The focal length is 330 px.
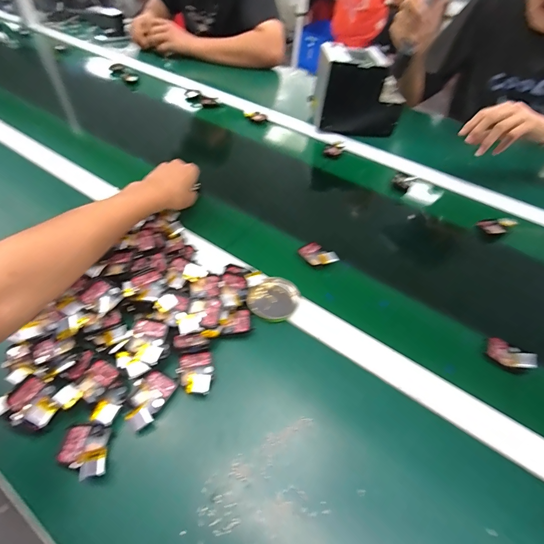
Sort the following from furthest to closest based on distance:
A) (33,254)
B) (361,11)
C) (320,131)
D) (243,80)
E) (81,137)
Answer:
(361,11) → (81,137) → (243,80) → (320,131) → (33,254)

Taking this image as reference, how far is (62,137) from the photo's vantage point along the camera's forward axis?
133.8 cm

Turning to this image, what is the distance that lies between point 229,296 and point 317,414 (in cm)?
16.5

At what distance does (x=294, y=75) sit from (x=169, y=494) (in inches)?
43.50

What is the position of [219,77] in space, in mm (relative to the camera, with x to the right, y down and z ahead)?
(-166, -617, 1035)

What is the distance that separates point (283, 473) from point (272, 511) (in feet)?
0.103

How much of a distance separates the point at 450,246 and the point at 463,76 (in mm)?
473

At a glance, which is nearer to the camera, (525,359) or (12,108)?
(525,359)

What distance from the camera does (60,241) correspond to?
31.8cm

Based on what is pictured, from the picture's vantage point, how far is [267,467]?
311 millimetres

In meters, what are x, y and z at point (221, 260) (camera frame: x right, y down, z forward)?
(-0.073, -0.017, 0.473)

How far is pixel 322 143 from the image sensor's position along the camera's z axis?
0.715 meters

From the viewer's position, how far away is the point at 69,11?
44.60 inches

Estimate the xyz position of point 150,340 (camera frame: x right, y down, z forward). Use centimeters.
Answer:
(-13.4, 7.5, 35.7)

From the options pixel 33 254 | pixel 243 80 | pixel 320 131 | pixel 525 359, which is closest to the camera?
pixel 33 254

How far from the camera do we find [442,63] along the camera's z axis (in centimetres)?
84.8

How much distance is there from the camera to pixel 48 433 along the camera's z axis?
0.316 meters

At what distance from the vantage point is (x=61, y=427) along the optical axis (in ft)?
1.047

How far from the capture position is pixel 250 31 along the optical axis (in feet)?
3.063

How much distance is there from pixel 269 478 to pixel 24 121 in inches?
60.71

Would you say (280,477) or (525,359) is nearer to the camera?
(280,477)

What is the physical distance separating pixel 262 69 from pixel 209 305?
0.905 m
